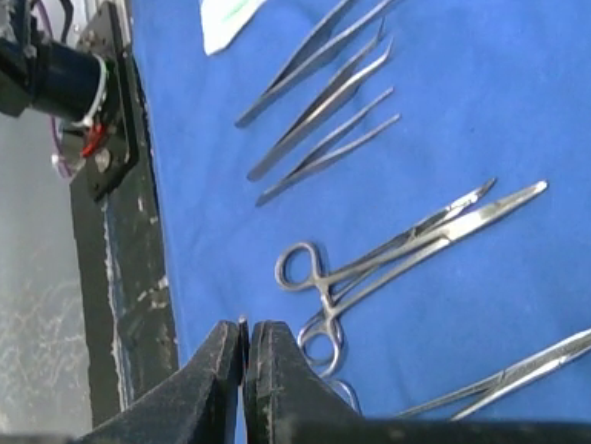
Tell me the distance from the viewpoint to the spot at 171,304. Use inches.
15.8

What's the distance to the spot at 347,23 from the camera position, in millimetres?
321

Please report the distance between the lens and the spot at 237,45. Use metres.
0.394

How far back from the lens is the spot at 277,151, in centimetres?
33.5

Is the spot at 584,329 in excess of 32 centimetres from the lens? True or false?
False.

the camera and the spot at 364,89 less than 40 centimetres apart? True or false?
True.

